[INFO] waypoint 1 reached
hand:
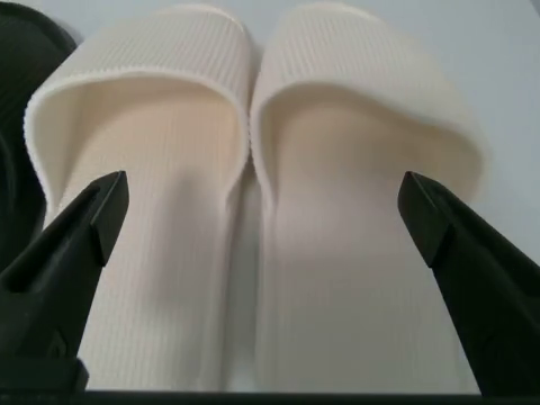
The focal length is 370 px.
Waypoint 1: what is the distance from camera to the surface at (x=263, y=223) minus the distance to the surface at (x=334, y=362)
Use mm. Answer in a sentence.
Along the viewing axis, the surface at (x=263, y=223) lies beyond the surface at (x=334, y=362) by 27 millimeters.
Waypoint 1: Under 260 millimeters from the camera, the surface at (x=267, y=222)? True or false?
true
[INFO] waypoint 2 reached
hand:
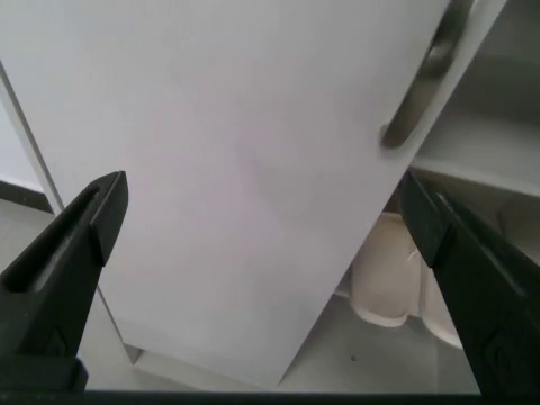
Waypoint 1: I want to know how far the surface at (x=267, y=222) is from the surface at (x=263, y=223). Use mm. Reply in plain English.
Straight-line distance, the surface at (x=267, y=222) to the surface at (x=263, y=223): 2 millimeters.
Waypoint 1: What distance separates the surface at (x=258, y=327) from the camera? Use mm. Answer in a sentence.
The distance between the lens and the surface at (x=258, y=327) is 171 millimeters.
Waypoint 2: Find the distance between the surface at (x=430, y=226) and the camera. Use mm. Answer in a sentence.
The z-distance from the camera to the surface at (x=430, y=226) is 109 millimeters.
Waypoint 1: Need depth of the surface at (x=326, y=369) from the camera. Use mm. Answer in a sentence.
The estimated depth of the surface at (x=326, y=369) from the camera is 163 millimeters.
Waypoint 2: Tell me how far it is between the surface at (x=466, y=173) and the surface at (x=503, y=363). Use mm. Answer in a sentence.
Going straight from the surface at (x=466, y=173) to the surface at (x=503, y=363) covers 279 millimeters.
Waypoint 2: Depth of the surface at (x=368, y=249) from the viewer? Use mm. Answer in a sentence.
The distance between the lens and the surface at (x=368, y=249) is 479 millimeters.
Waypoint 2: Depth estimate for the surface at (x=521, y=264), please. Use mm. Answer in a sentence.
The depth of the surface at (x=521, y=264) is 86 millimeters.
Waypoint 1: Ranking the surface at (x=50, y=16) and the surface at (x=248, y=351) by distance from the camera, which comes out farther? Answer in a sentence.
Seen from the camera, of the surface at (x=50, y=16) and the surface at (x=248, y=351) the further one is the surface at (x=50, y=16).
